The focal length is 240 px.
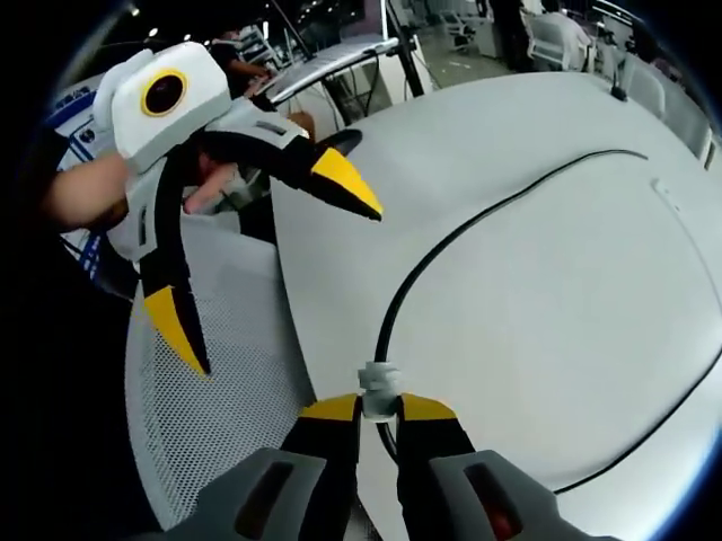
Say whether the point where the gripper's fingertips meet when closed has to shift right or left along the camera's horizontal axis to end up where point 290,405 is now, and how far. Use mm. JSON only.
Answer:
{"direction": "left", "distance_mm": 88}

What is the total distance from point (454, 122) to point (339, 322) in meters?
0.36

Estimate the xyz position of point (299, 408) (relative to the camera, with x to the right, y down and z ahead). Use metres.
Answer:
(-0.074, 0.133, 0.214)

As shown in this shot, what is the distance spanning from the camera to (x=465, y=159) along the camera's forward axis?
0.891 feet

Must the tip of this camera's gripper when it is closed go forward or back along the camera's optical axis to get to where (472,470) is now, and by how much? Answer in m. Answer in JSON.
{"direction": "back", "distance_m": 0.081}

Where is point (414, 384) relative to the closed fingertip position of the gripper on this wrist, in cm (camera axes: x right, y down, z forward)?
(3.2, 2.6, 5.8)

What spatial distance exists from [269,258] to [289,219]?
0.07 metres

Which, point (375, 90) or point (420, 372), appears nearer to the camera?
point (420, 372)

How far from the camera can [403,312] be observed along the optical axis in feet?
0.71

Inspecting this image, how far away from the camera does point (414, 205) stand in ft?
0.87

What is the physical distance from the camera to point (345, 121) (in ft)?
4.04

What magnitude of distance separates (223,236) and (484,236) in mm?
307

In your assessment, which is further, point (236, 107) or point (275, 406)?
point (275, 406)

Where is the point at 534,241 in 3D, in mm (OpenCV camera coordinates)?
(162, -38, 196)

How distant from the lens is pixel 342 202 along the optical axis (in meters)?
0.13

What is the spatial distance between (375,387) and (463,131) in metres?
0.37

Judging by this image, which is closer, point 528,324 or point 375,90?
point 528,324

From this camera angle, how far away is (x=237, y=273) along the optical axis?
26.1 centimetres

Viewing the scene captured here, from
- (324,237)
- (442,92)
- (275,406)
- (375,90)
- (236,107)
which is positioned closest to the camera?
(236,107)

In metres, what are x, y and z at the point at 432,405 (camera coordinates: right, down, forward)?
(0.025, 0.052, 0.087)

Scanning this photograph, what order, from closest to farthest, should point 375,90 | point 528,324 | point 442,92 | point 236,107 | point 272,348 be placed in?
1. point 236,107
2. point 528,324
3. point 272,348
4. point 442,92
5. point 375,90

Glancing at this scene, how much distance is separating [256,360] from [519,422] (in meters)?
0.26

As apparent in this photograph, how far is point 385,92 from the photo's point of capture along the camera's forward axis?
1436 mm

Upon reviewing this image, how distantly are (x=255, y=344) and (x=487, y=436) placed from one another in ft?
0.82

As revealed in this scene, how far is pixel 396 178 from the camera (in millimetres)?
294

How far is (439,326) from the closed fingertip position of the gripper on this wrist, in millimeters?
94

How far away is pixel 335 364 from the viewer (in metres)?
0.21
